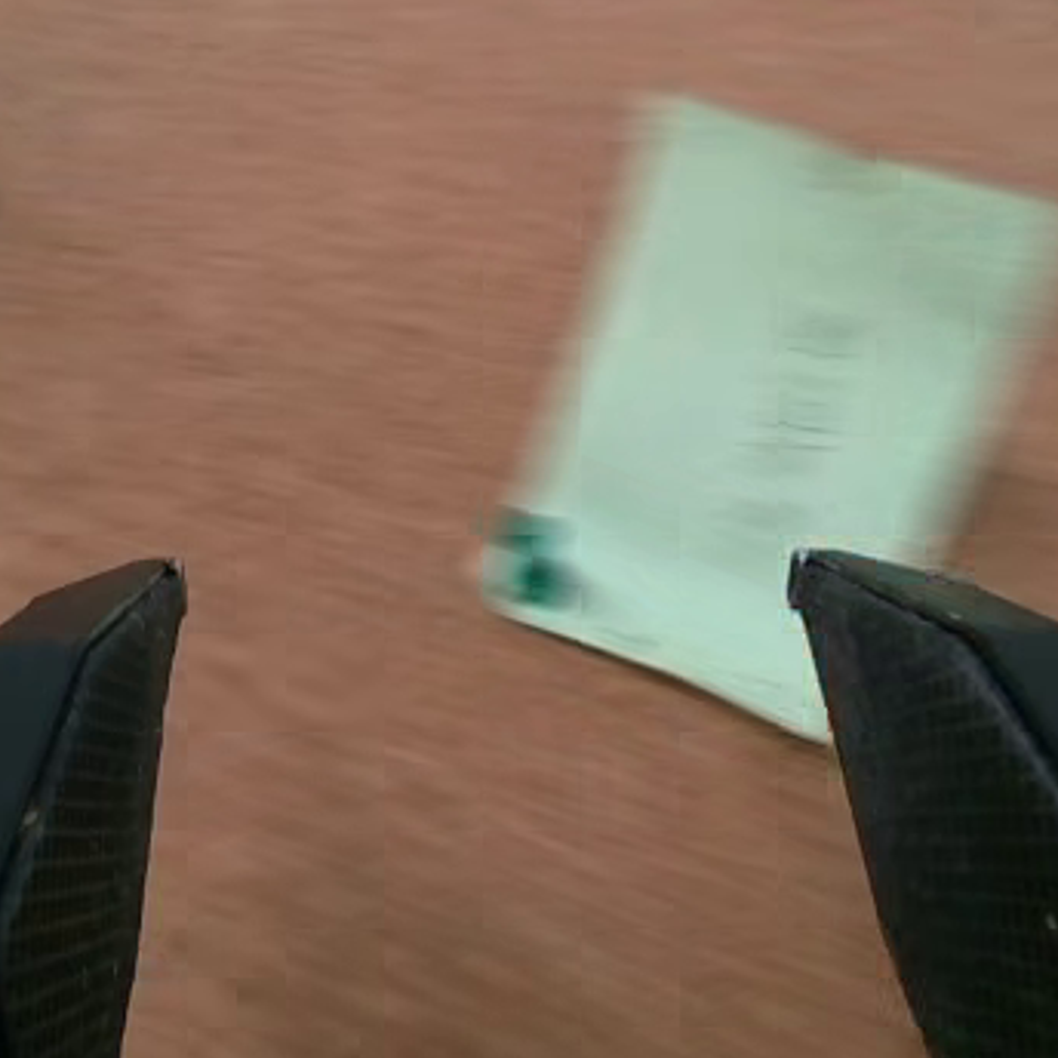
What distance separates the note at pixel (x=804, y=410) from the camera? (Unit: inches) 6 in
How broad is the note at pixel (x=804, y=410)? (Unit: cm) 6 cm
